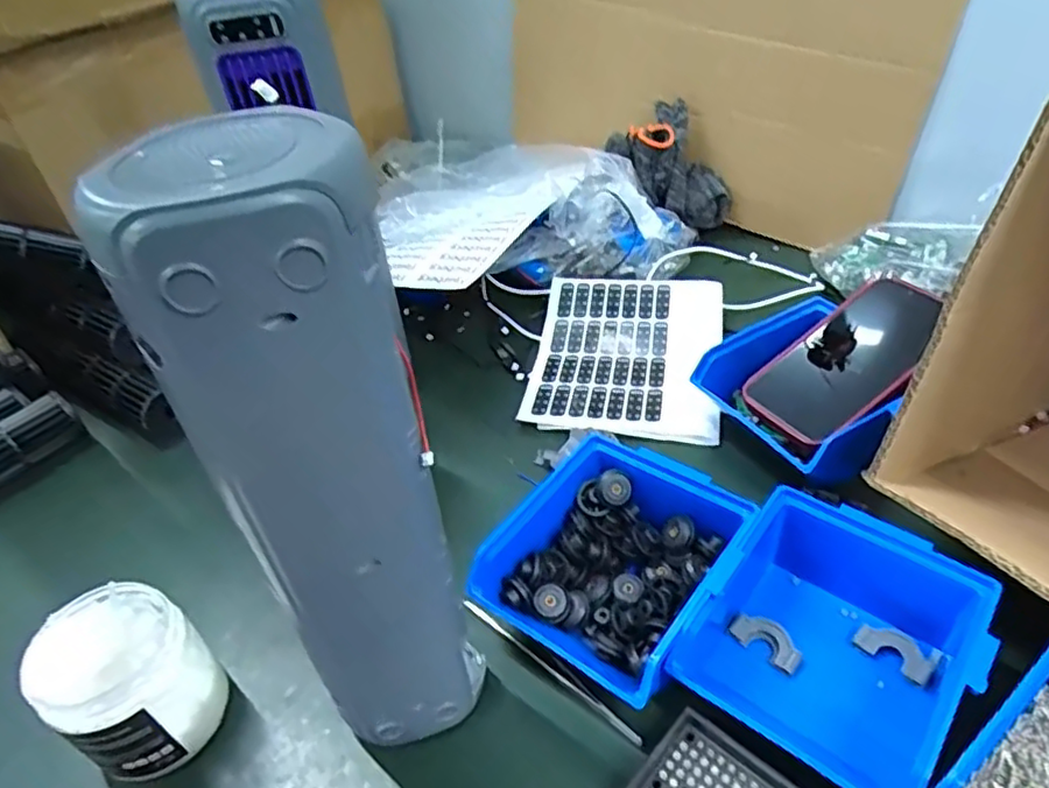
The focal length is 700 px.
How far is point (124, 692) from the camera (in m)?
0.343
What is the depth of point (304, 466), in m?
0.265
